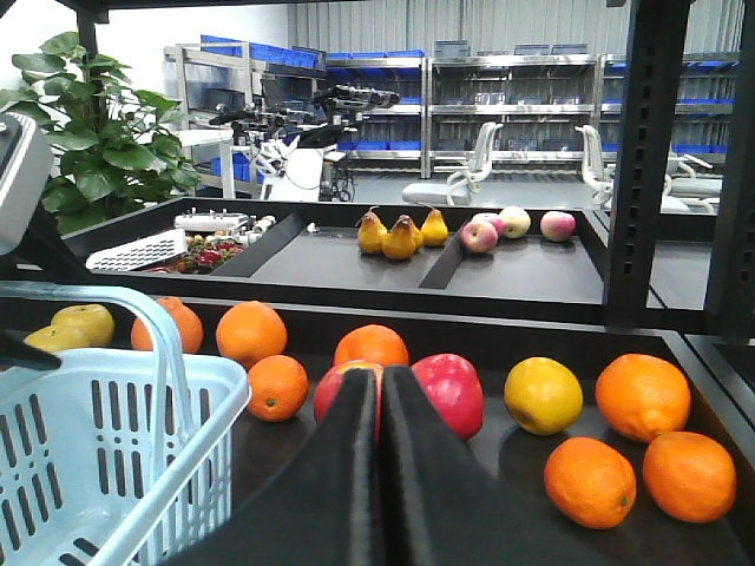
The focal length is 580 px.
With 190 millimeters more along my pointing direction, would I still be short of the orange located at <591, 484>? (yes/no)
yes

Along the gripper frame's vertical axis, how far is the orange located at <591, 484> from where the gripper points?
down 270 millimeters

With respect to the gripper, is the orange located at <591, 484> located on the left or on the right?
right

